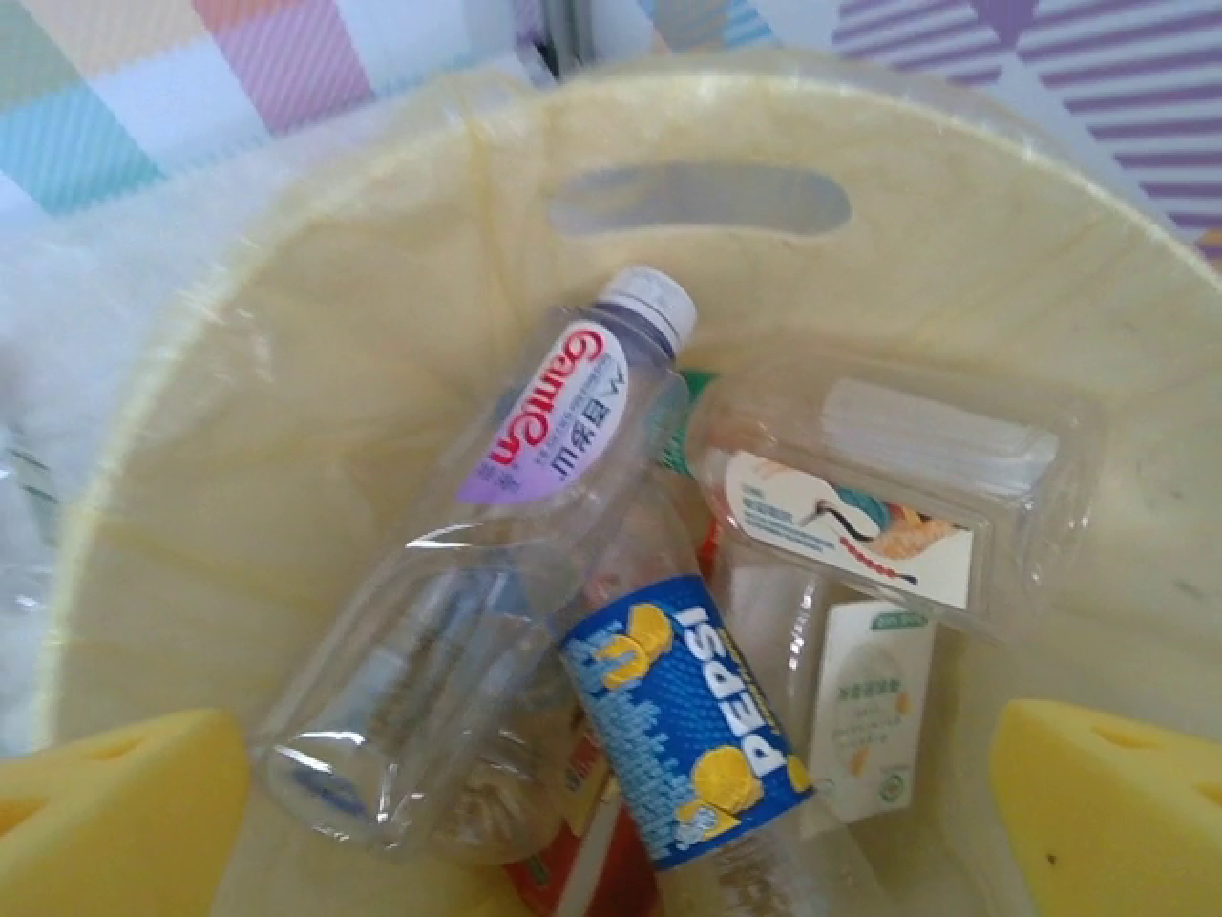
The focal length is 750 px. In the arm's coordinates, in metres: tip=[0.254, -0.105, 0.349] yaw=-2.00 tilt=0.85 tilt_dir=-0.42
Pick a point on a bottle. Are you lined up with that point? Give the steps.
Bottle: at (367, 749)
Spot straight below the gripper: (617, 761)
Offset right in the picture ≈ -0.064 m
Offset up in the picture ≈ 0.003 m
Picture right, in the arm's axes = (cos(yaw), sin(yaw)) = (cos(-2.00), sin(-2.00)) = (-0.416, -0.909)
Picture up, in the arm's axes = (-sin(yaw), cos(yaw)) = (0.909, -0.416)
Move = offset right × picture right + offset up × picture up = -0.064 × (-0.416, -0.909) + 0.003 × (0.909, -0.416) = (0.029, 0.057) m
Target = tip + move = (0.254, -0.105) + (0.029, 0.057) = (0.283, -0.048) m
Distance to move = √(0.029² + 0.057²) = 0.064 m
Lined up (within 0.02 m)? 0.064 ≥ 0.02, so no
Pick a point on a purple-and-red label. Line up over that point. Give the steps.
Purple-and-red label: at (562, 421)
Spot straight below the gripper: (617, 761)
Offset right in the picture ≈ -0.014 m
Offset up in the picture ≈ 0.089 m
Picture right, in the arm's axes = (cos(yaw), sin(yaw)) = (cos(-2.00), sin(-2.00)) = (-0.416, -0.909)
Picture up, in the arm's axes = (-sin(yaw), cos(yaw)) = (0.909, -0.416)
Move = offset right × picture right + offset up × picture up = -0.014 × (-0.416, -0.909) + 0.089 × (0.909, -0.416) = (0.087, -0.024) m
Target = tip + move = (0.254, -0.105) + (0.087, -0.024) = (0.341, -0.129) m
Distance to move = √(0.087² + (-0.024)²) = 0.090 m
Lined up before the move (within 0.02 m)? 0.090 ≥ 0.02, so no
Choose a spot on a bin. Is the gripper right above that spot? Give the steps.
Bin: at (298, 396)
Spot straight below the gripper: (617, 761)
Offset right in the picture ≈ -0.082 m
Offset up in the picture ≈ 0.089 m
Picture right, in the arm's axes = (cos(yaw), sin(yaw)) = (cos(-2.00), sin(-2.00)) = (-0.416, -0.909)
Picture up, in the arm's axes = (-sin(yaw), cos(yaw)) = (0.909, -0.416)
Move = offset right × picture right + offset up × picture up = -0.082 × (-0.416, -0.909) + 0.089 × (0.909, -0.416) = (0.115, 0.038) m
Target = tip + move = (0.254, -0.105) + (0.115, 0.038) = (0.369, -0.067) m
Distance to move = √(0.115² + 0.038²) = 0.121 m
Lined up (within 0.02 m)? 0.121 ≥ 0.02, so no
